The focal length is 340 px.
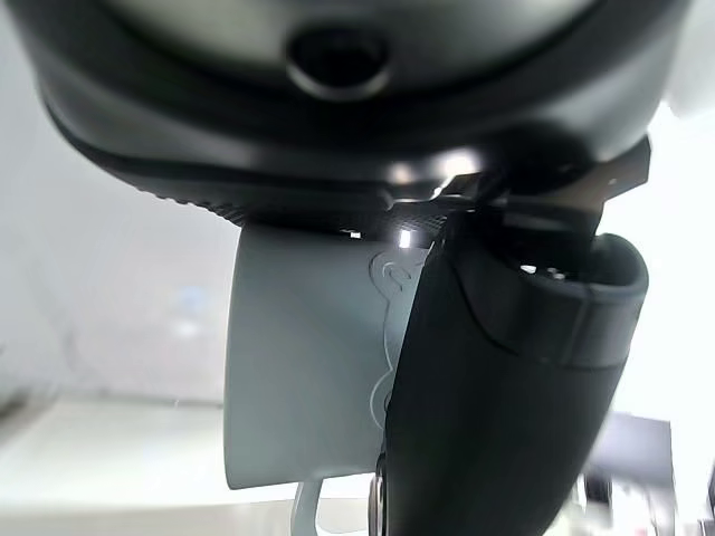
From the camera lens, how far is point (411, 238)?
9.1cm

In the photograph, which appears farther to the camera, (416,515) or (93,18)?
(416,515)

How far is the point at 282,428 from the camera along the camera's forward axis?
8.2 centimetres

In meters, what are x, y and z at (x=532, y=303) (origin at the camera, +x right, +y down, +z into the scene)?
(0.025, 0.003, 0.053)

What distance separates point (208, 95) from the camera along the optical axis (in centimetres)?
4.6

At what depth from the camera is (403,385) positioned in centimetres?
7.4

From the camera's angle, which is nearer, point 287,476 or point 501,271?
point 501,271

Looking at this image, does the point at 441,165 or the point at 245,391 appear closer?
the point at 441,165

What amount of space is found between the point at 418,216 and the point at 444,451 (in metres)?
0.050

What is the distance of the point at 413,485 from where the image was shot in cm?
7.3

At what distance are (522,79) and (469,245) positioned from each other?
24 millimetres

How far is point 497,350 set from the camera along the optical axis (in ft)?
0.190

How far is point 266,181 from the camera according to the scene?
55 millimetres

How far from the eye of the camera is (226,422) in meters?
0.079

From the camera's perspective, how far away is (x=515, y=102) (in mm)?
46

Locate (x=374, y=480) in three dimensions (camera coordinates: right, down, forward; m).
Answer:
(0.000, 0.051, 0.086)

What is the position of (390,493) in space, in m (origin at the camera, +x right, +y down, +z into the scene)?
(0.004, 0.049, 0.079)

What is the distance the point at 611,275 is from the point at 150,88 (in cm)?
7.6

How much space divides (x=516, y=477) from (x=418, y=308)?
0.116ft

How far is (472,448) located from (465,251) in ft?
0.119
